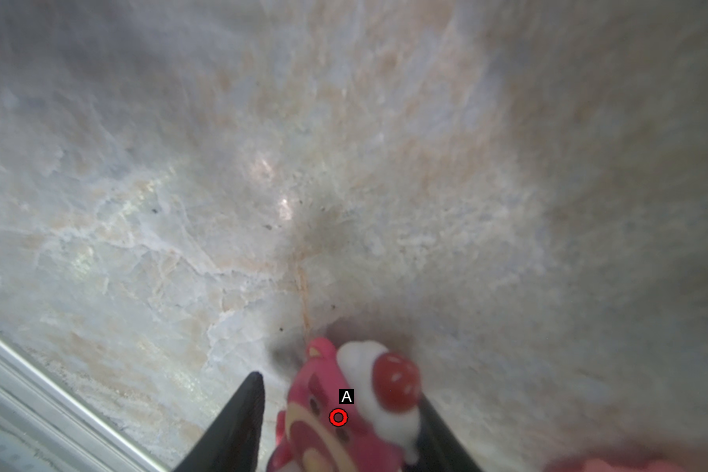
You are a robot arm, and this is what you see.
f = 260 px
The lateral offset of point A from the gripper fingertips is 0.3 centimetres to the right.
